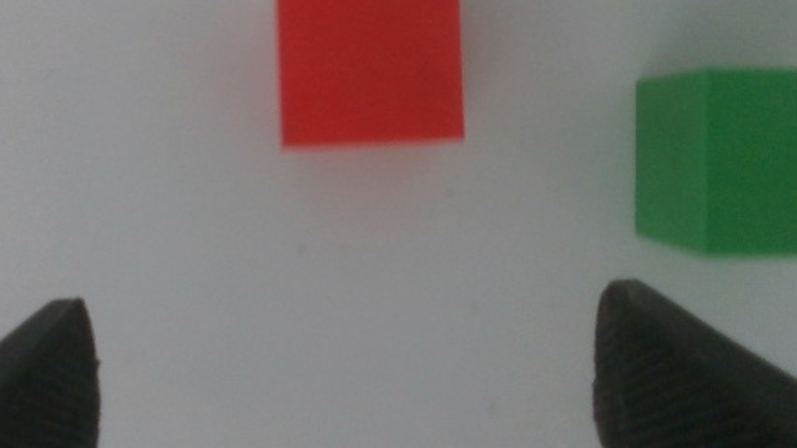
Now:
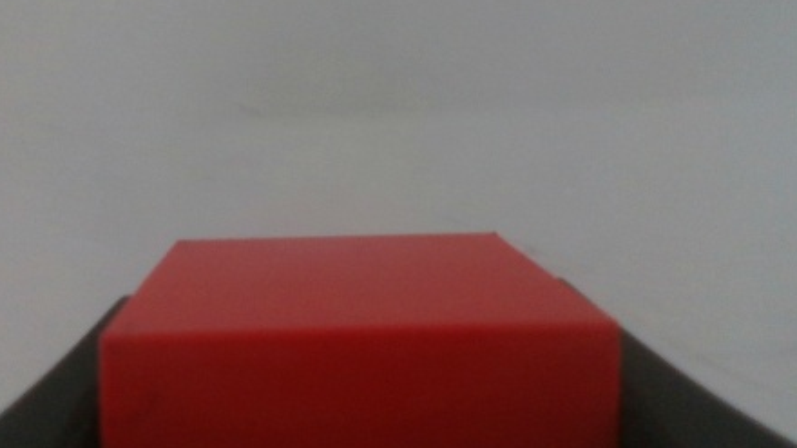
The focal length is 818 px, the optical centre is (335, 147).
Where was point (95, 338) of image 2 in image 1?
on the gripper
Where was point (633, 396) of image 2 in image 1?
on the gripper
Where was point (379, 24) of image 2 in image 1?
out of view
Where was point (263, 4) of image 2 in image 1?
out of view
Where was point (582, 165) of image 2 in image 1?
out of view
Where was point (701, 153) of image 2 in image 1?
out of view
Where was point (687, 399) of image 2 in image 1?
on the gripper
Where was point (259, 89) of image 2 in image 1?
out of view
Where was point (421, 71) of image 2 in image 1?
out of view
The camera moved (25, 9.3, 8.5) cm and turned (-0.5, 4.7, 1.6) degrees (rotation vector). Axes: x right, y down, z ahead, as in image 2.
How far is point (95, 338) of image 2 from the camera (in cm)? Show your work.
Match in image 1: it moves with the camera, so can't triangulate
Depth by eye: about 10.3 cm
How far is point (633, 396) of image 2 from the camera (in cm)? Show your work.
Match in image 1: it moves with the camera, so can't triangulate
Depth by eye: about 8.4 cm
